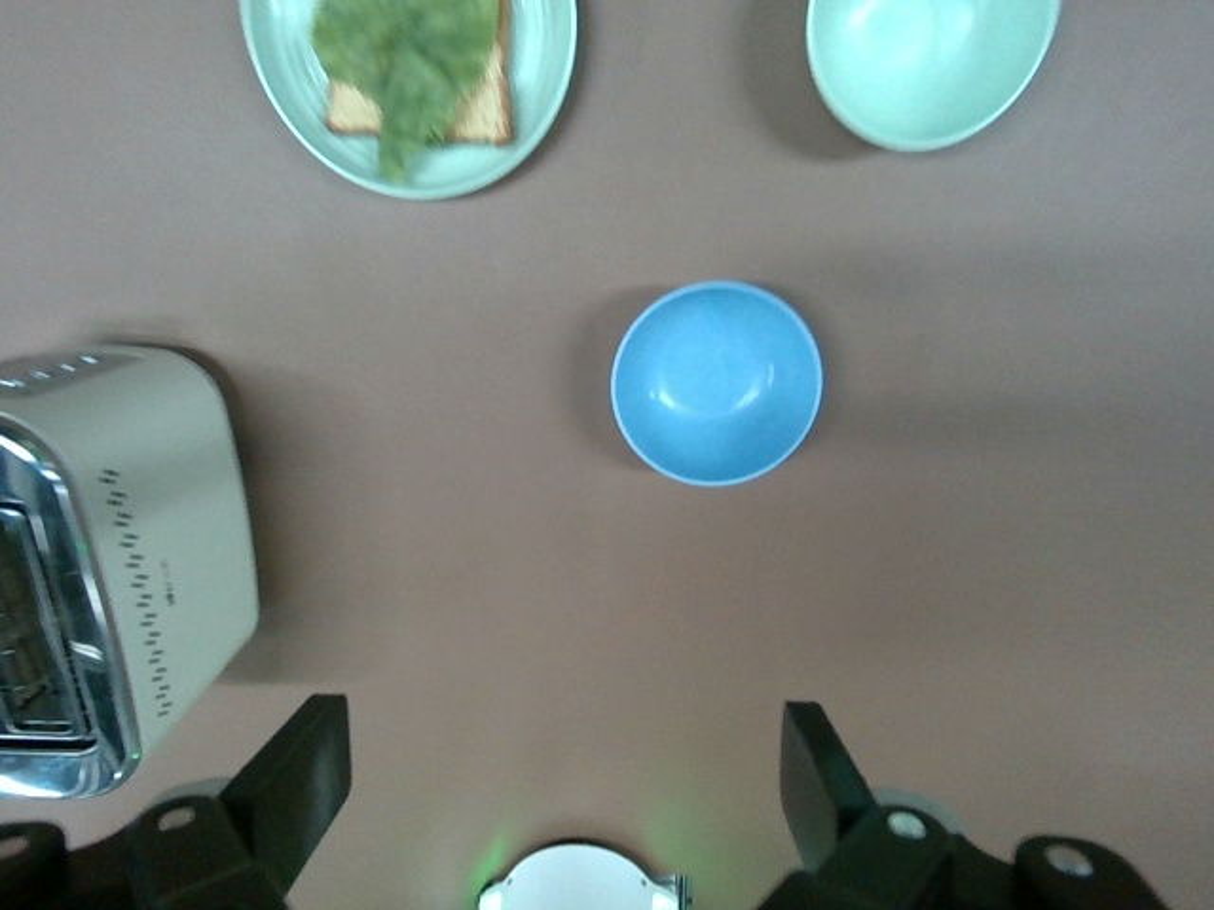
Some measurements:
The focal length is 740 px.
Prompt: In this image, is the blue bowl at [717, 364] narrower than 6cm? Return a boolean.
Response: false

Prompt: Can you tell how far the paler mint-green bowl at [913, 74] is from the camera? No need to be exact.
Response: Looks like 45cm.

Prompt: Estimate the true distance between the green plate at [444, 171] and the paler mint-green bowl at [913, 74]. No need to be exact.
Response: Estimated: 30cm.

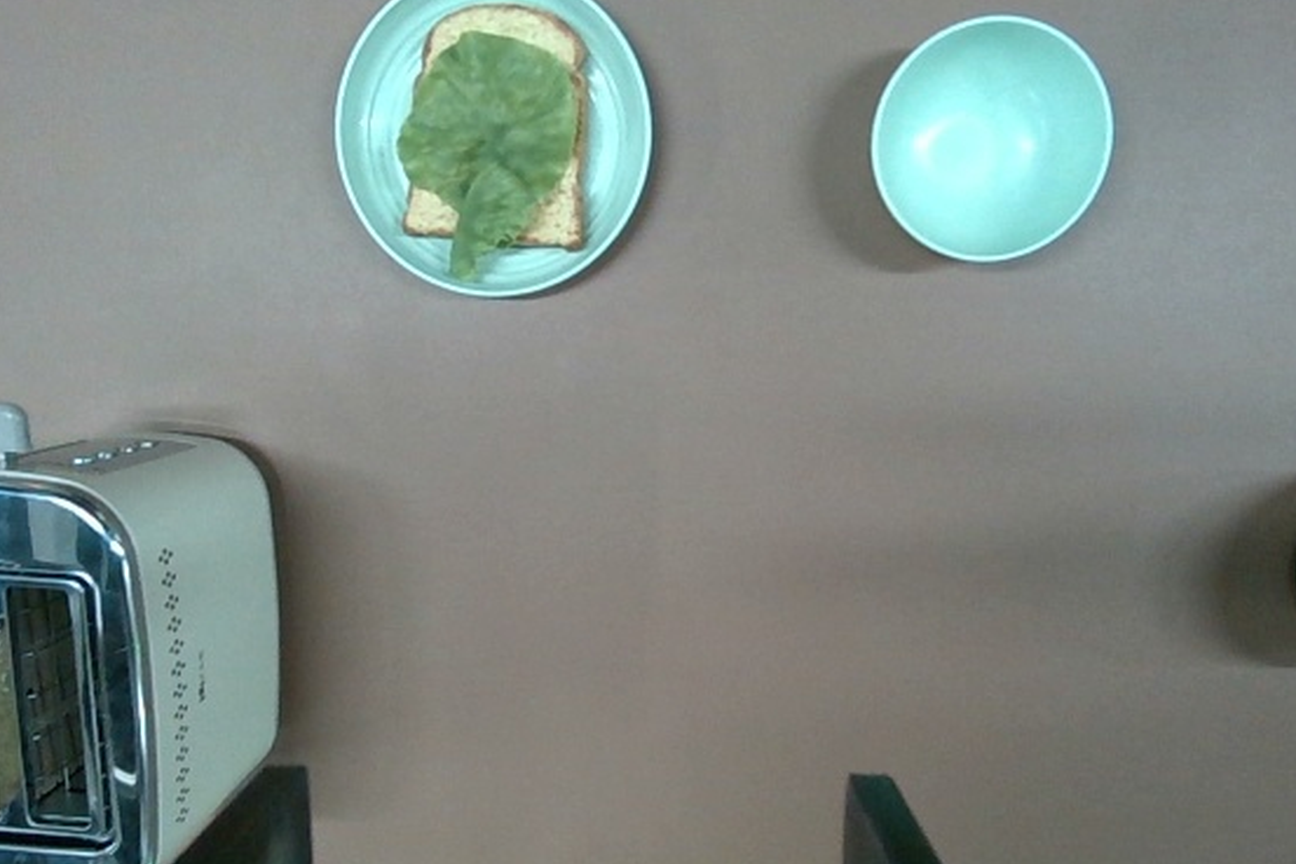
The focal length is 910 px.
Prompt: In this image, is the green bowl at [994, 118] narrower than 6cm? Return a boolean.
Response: false

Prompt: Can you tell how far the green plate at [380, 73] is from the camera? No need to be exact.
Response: Looks like 57cm.

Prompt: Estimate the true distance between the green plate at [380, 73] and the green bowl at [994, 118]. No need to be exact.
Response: Estimated: 38cm.

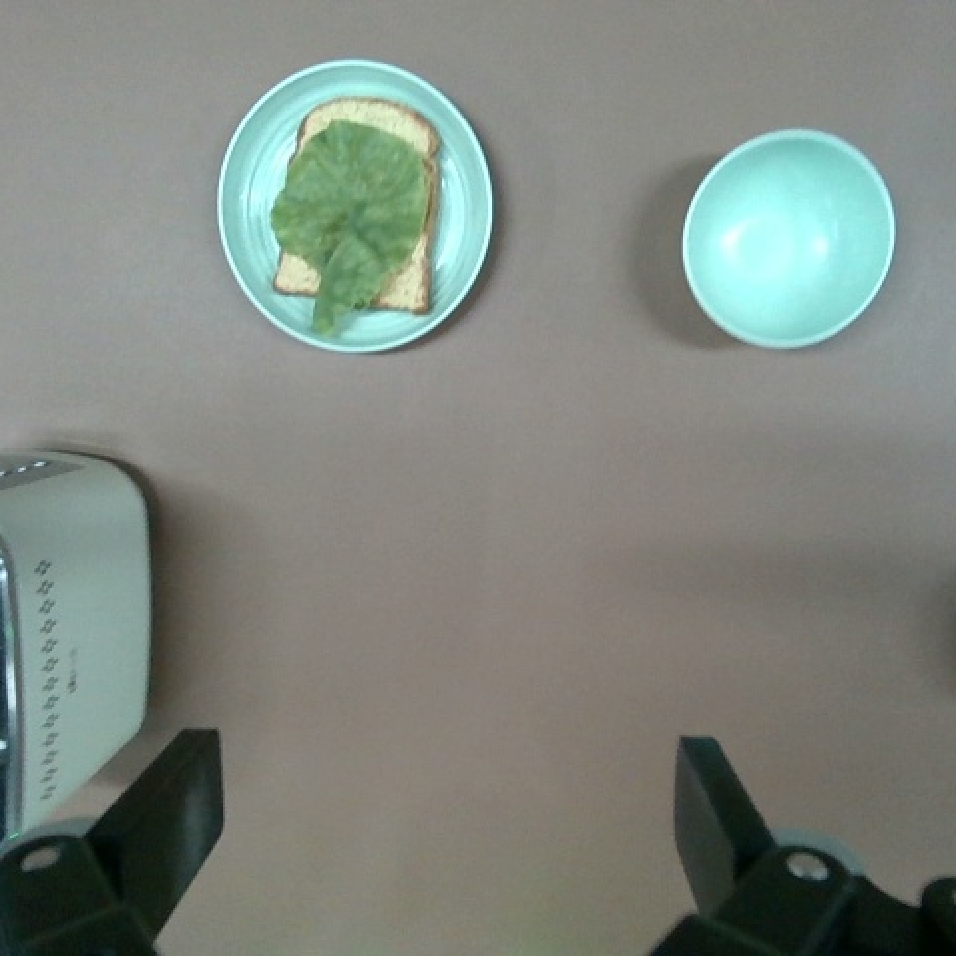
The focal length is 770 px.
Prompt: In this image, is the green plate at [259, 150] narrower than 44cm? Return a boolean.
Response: true

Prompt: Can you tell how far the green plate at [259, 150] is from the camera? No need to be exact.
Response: Looks like 56cm.

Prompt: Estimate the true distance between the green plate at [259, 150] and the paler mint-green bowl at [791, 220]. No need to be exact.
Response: Estimated: 38cm.

